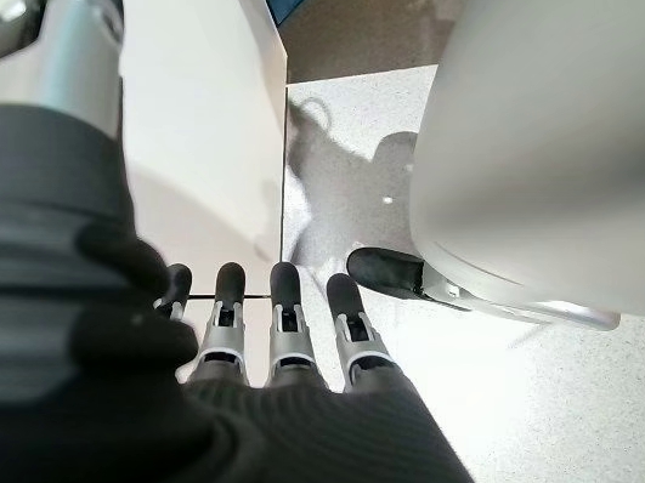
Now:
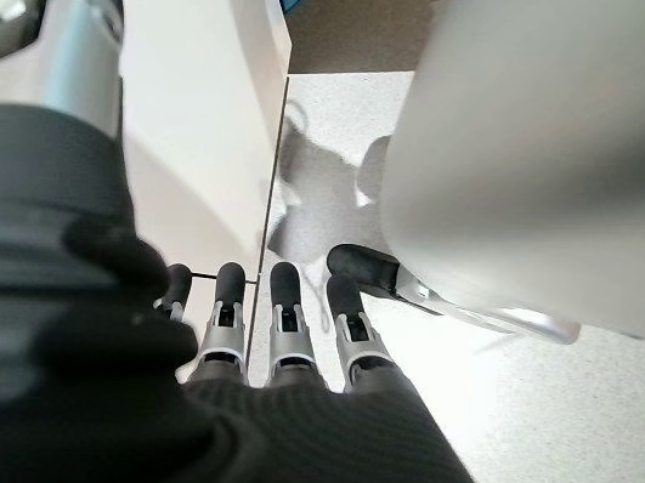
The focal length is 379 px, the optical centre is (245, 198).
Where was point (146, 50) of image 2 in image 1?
[151, 79]
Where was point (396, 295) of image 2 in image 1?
[422, 295]
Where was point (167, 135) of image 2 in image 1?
[178, 159]
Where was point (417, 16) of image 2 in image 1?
[408, 13]
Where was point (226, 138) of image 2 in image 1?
[235, 155]
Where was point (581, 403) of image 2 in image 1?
[625, 386]
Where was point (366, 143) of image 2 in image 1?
[372, 145]
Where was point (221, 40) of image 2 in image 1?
[221, 60]
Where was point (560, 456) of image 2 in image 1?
[610, 444]
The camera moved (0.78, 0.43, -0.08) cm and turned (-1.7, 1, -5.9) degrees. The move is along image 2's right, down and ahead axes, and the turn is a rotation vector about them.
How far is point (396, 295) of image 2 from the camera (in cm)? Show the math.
Match in image 1: (422, 295)
Lens distortion: small
Without the rotation = (422, 295) rotated by (1.7, -1, 5.9) degrees = (403, 299)
Parallax in x = 403 - 396 = 7 px, too small to triangulate
Depth ≈ 60.0 cm
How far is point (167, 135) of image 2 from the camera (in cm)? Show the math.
Match in image 1: (178, 159)
Lens distortion: small
Without the rotation = (178, 159) rotated by (1.7, -1, 5.9) degrees = (176, 140)
Parallax in x = 176 - 167 = 9 px, too small to triangulate
Depth ≈ 30.6 cm
